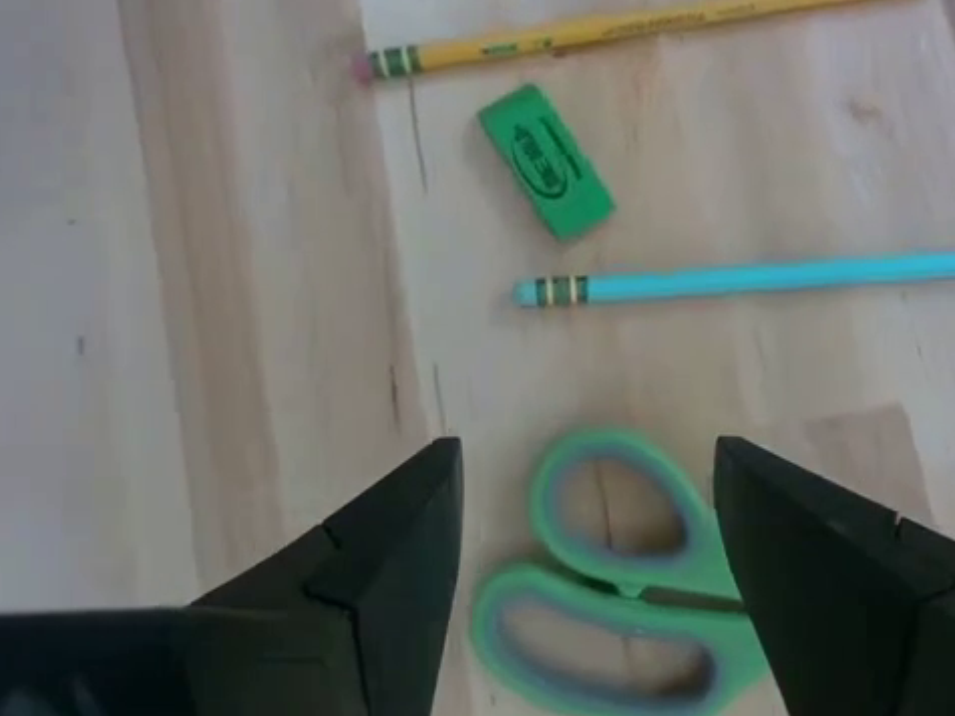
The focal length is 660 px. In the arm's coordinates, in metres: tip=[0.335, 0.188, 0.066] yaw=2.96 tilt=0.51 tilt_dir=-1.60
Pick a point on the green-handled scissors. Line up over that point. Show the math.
Green-handled scissors: pixel (658, 616)
Going straight down, the gripper lands at: (601, 455)
Offset right in the image ~ 0.015 m
Offset up in the image ~ -0.042 m
Image right, in the arm's axes = (cos(yaw), sin(yaw)) = (cos(2.96), sin(2.96)) = (-0.984, 0.181)
Image up, in the arm's axes = (-sin(yaw), cos(yaw)) = (-0.181, -0.984)
Move = offset right * image right + offset up * image up = 0.015 * (-0.984, 0.181) + (-0.042) * (-0.181, -0.984) = (-0.007, 0.044) m
Target = tip + move = (0.335, 0.188) + (-0.007, 0.044) = (0.328, 0.232) m
Length of the move = sqrt((-0.007)**2 + 0.044**2) = 0.045 m
Lined up already (within 0.02 m)? 0.045 >= 0.02, so no
